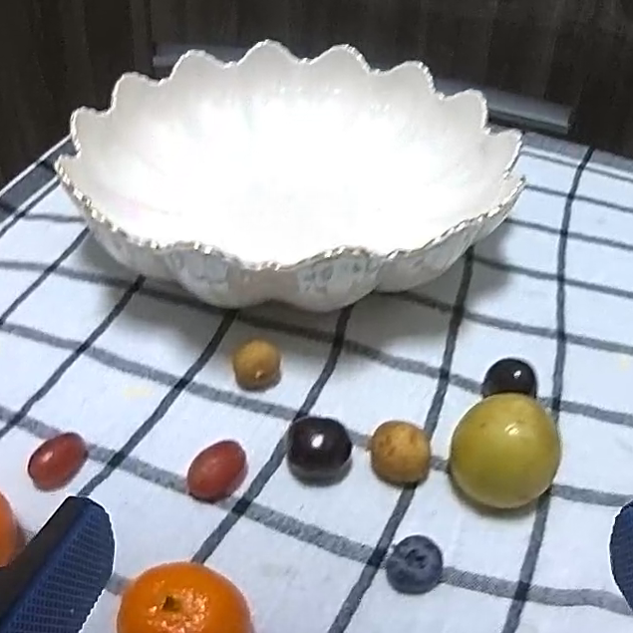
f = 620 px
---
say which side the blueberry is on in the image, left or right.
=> right
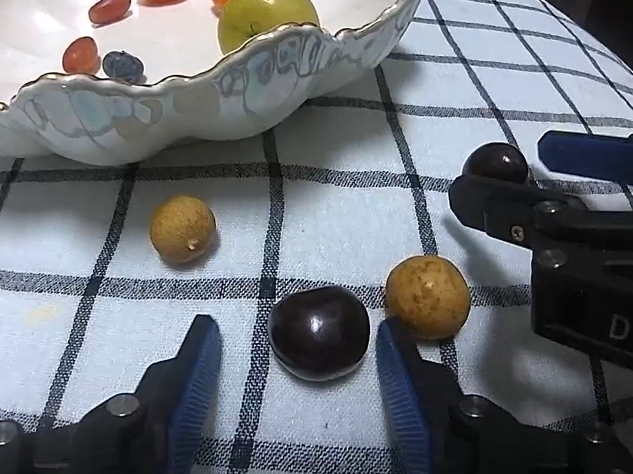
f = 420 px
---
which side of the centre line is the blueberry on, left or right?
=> left
